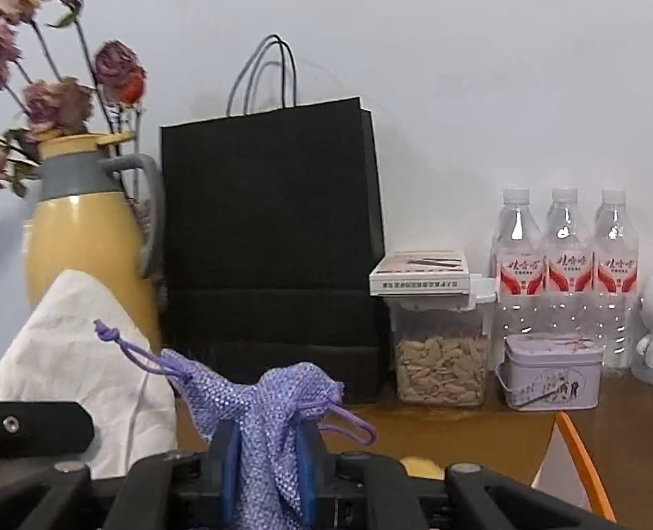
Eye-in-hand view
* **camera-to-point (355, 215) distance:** 0.53 m
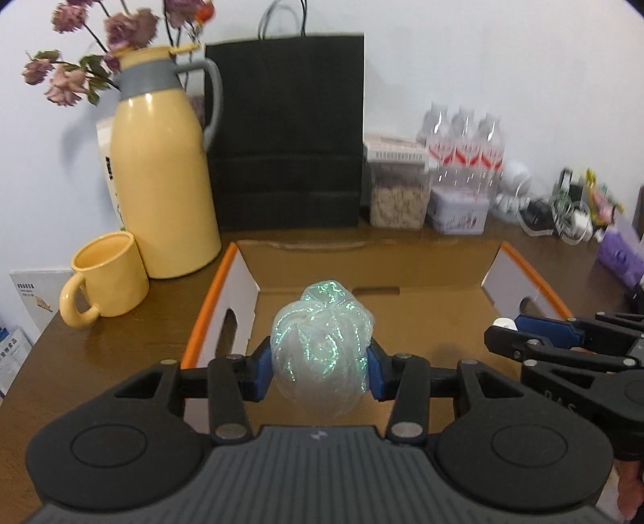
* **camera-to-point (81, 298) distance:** 0.32 m
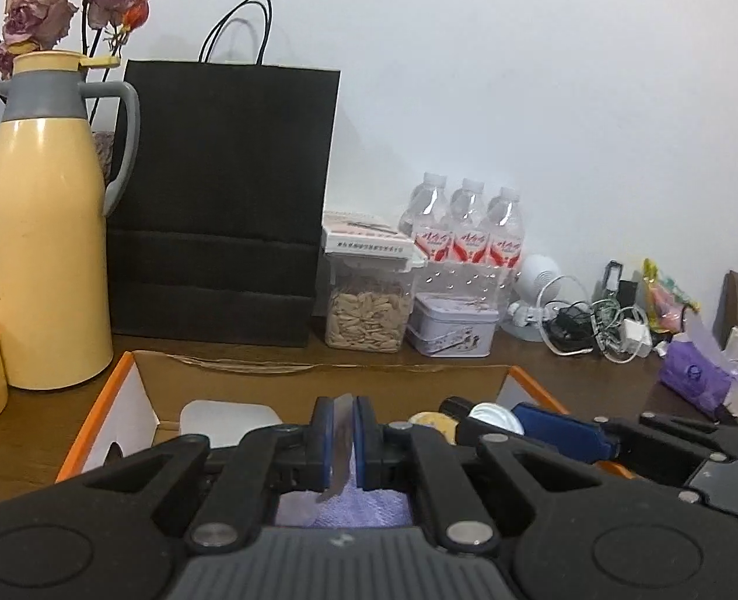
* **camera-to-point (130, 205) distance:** 0.43 m
